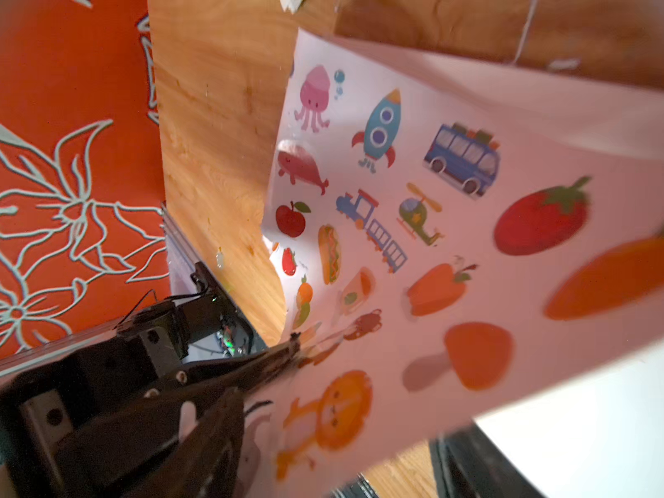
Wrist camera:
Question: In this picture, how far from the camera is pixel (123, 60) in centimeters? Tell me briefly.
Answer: Approximately 48.9 cm.

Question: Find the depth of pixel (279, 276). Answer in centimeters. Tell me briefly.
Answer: Approximately 32.0 cm.

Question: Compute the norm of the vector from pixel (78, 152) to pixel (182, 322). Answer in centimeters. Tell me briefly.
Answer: Approximately 36.2 cm.

